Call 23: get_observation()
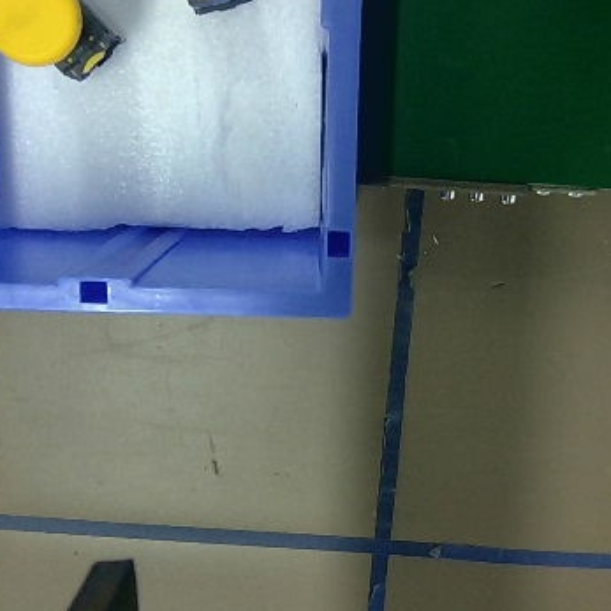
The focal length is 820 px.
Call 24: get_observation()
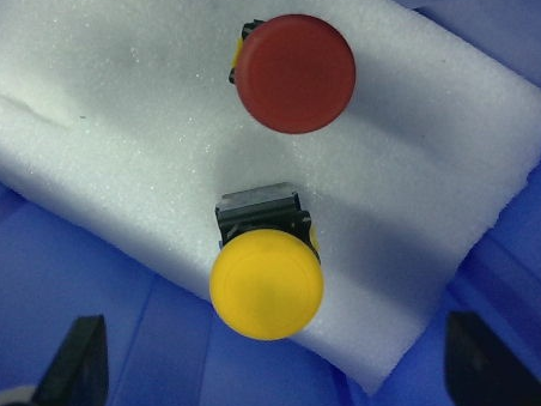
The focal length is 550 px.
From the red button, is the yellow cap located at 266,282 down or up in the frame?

down

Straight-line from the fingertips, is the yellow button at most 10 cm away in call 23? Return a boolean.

False

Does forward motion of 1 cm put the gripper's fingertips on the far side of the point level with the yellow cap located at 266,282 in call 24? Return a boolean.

False

